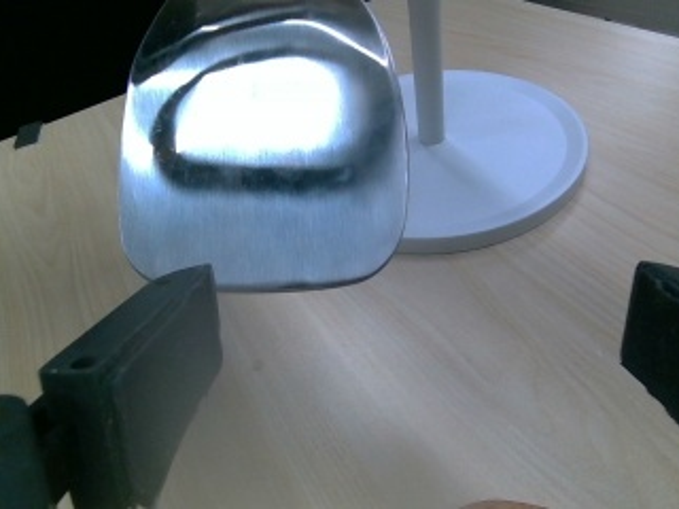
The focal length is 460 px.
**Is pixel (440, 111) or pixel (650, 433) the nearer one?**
pixel (650, 433)

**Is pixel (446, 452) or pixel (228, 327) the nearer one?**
pixel (446, 452)

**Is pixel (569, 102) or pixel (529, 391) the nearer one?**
pixel (529, 391)

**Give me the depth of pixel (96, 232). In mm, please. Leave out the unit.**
344

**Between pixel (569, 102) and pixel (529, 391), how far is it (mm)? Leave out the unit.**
253

